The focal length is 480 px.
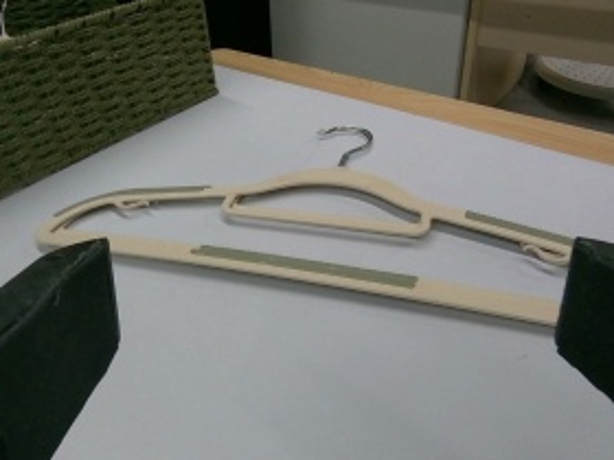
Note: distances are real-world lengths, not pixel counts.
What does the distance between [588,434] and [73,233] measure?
35.1 cm

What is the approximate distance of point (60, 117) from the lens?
1.389ft

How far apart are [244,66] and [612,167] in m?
0.480

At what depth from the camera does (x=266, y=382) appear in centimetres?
25.2

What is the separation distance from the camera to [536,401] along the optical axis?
0.235 metres

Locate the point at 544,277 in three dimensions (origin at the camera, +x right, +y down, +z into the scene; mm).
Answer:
(147, 29, 298)

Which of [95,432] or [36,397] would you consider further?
[95,432]

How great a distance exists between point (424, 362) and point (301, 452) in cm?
8.0

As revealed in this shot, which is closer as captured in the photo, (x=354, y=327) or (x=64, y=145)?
(x=354, y=327)

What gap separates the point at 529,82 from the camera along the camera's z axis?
193.8 cm

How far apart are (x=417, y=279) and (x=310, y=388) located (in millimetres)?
99

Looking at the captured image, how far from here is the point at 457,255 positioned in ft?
1.043

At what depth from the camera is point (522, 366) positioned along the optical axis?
250 millimetres

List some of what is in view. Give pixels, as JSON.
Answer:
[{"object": "table hanger", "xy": [323, 209]}]

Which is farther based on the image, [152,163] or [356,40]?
[356,40]

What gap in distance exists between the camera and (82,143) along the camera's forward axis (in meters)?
0.449

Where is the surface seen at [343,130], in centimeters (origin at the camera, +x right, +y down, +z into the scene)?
(3.5, -9.7, 46.5)

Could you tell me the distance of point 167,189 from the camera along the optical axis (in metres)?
0.396
